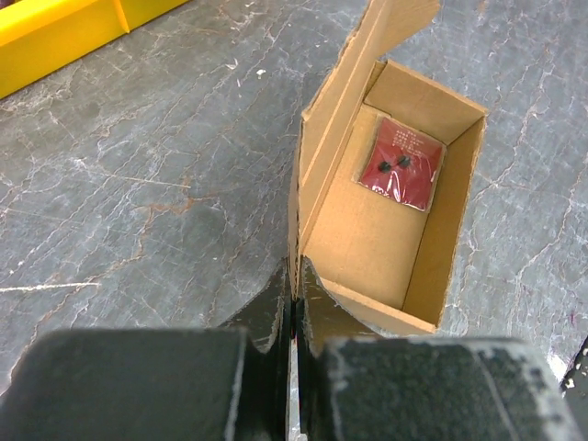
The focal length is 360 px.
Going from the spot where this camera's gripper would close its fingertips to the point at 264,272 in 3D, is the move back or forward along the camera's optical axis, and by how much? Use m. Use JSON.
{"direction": "forward", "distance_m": 0.109}

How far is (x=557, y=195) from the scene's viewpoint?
0.335 metres

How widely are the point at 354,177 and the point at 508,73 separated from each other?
8.96 inches

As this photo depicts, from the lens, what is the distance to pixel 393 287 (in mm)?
273

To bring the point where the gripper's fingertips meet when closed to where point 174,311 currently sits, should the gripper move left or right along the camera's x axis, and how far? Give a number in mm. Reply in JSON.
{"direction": "left", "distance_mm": 81}

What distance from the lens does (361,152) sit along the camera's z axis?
299 millimetres

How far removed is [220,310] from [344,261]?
0.315ft

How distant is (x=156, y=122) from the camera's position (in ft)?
0.909

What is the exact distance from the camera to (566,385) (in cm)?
27.7

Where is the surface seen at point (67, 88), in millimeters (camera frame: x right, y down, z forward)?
(-177, -101, 271)

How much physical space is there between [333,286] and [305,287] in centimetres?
10.6

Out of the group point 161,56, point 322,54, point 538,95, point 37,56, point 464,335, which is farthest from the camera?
point 538,95

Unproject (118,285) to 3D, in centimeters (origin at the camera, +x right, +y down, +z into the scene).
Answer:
(-12.0, 4.2, 23.6)

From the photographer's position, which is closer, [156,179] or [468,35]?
[156,179]

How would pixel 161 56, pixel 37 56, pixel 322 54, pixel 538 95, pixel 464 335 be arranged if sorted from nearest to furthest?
1. pixel 464 335
2. pixel 37 56
3. pixel 161 56
4. pixel 322 54
5. pixel 538 95

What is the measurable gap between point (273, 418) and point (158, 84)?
28.9 centimetres

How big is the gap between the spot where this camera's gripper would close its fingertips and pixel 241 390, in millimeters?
114

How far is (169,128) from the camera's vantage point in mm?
278

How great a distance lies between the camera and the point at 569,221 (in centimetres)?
32.8

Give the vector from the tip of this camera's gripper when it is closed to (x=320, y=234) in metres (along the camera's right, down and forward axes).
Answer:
(0.018, -0.009, 0.122)

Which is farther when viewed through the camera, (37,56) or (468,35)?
(468,35)

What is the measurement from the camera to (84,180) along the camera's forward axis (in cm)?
25.3

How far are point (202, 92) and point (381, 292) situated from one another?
0.214 m

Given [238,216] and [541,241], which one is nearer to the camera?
[238,216]

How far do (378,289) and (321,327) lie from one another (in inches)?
7.90

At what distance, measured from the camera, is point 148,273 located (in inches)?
9.54

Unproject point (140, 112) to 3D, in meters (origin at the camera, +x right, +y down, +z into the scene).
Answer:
(-0.124, -0.084, 0.277)
